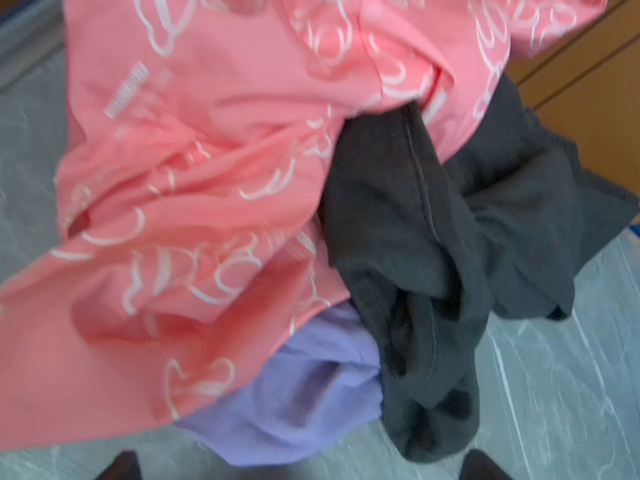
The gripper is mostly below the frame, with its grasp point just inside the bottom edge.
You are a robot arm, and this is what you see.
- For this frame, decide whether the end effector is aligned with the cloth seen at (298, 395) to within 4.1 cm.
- no
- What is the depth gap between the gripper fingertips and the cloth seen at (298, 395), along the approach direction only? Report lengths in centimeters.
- about 10.4 cm
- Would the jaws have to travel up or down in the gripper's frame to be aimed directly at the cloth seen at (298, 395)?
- down
